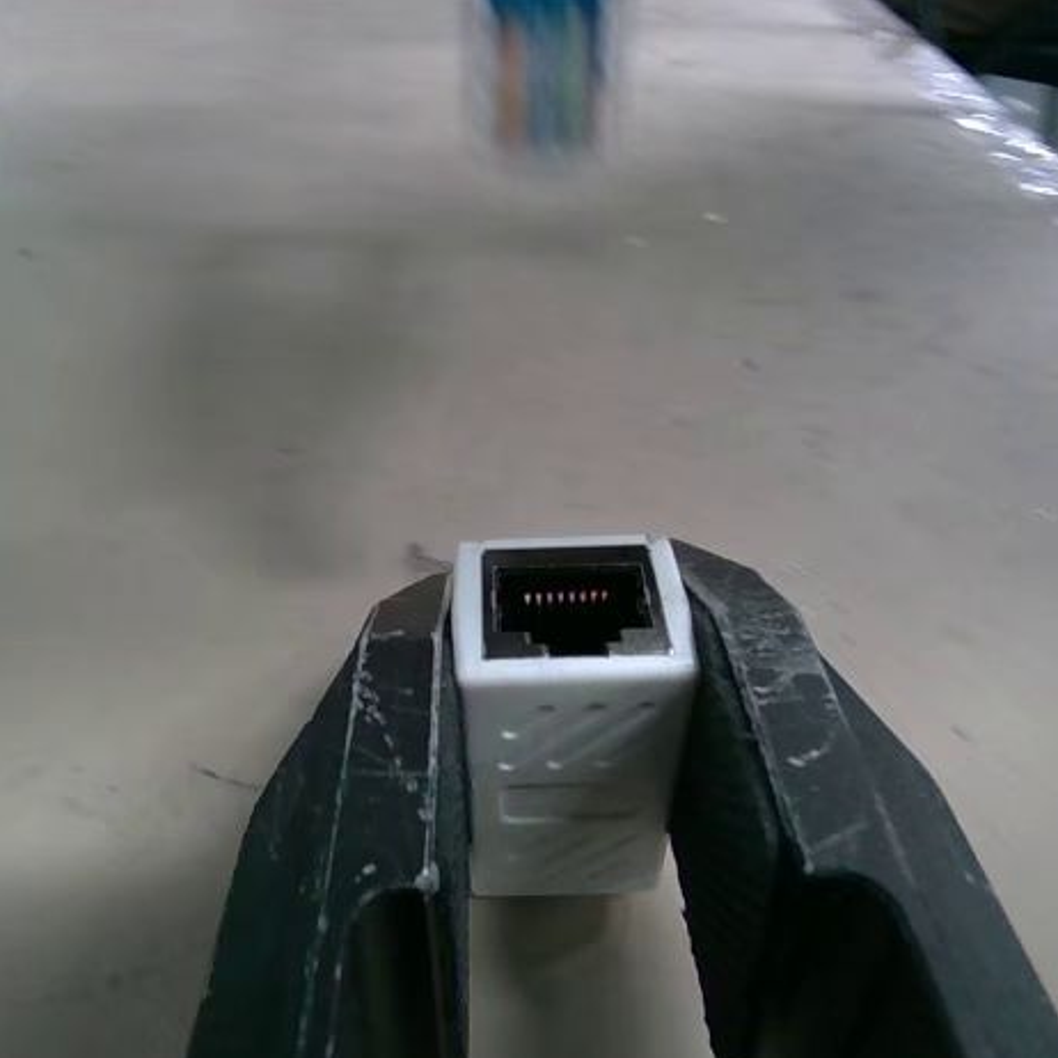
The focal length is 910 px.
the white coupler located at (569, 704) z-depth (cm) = 7.3
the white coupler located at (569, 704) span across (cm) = 1.8
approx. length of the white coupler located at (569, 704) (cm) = 3.4
